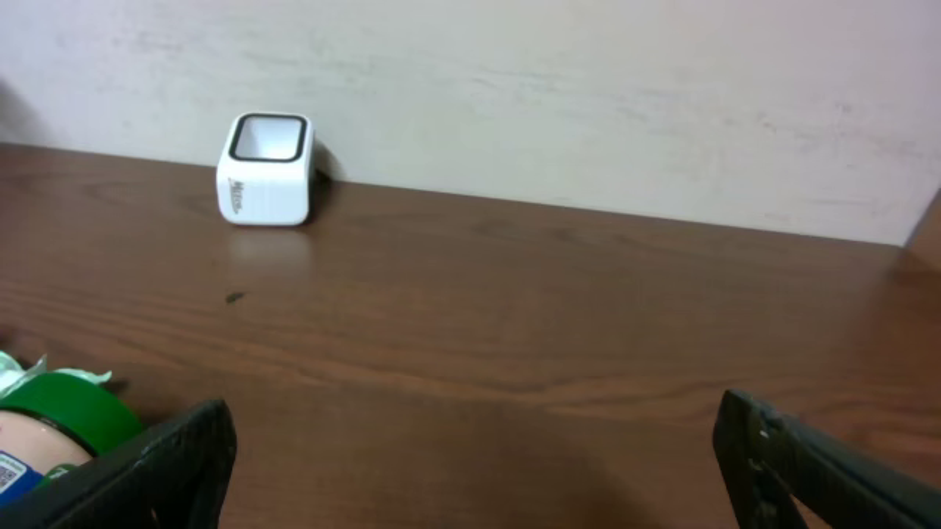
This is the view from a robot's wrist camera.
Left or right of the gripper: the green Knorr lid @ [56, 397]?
left

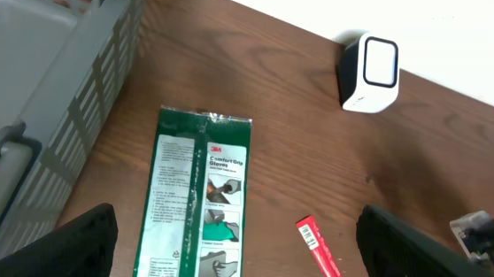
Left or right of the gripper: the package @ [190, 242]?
left

